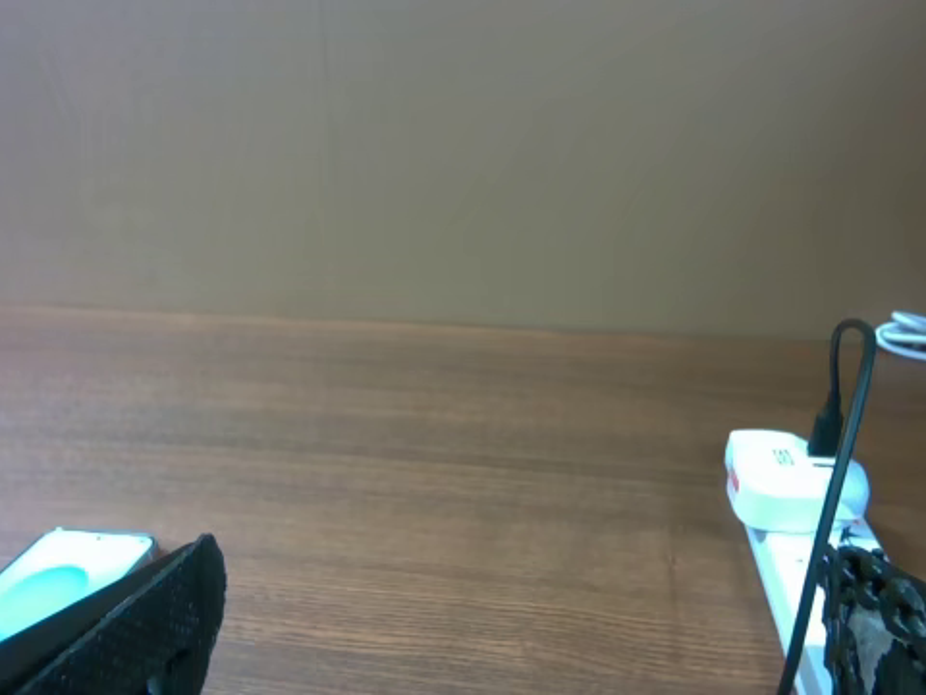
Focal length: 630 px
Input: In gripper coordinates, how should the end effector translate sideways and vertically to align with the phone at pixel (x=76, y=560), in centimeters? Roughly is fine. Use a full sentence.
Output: In the gripper's frame, pointing the fingers straight at the phone at pixel (x=76, y=560) calls for a shift of 24 centimeters left and 17 centimeters down.
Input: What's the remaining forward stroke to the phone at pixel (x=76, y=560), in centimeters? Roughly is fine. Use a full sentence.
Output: In the pointing direction, the distance still to close between the jaws and the phone at pixel (x=76, y=560) is 18 centimeters.
